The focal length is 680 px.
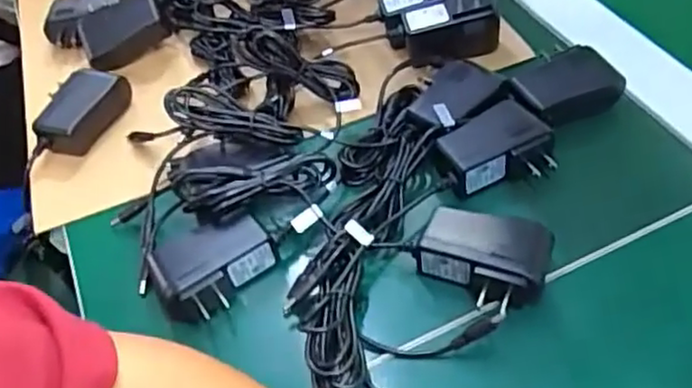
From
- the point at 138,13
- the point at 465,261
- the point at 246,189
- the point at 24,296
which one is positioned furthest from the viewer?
the point at 138,13

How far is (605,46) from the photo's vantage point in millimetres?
545

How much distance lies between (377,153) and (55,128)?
9.55 inches

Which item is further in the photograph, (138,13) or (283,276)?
(138,13)

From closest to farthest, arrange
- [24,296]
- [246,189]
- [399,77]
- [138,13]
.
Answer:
[24,296] → [246,189] → [399,77] → [138,13]

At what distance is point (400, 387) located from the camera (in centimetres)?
38.0

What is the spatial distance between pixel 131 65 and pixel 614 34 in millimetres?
403

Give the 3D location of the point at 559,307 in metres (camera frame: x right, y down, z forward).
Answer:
(0.122, 0.065, 0.386)

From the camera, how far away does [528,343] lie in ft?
1.250

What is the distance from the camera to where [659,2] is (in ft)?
2.676

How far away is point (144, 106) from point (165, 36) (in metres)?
0.075

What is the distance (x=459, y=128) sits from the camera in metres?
0.444

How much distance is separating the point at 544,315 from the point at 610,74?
7.07 inches

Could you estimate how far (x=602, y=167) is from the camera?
462 mm

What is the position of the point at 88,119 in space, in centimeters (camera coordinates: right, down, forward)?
(-19.9, -5.8, 52.2)

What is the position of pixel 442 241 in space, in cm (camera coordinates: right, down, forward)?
(5.5, 2.7, 38.7)

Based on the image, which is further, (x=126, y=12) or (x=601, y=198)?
(x=126, y=12)

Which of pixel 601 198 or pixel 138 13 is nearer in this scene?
pixel 601 198

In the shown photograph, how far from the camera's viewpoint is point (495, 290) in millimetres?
376

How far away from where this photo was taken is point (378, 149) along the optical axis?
459 mm

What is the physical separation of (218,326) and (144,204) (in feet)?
0.346

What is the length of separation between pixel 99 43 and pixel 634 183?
0.440 m

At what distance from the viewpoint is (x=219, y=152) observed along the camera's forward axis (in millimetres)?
461
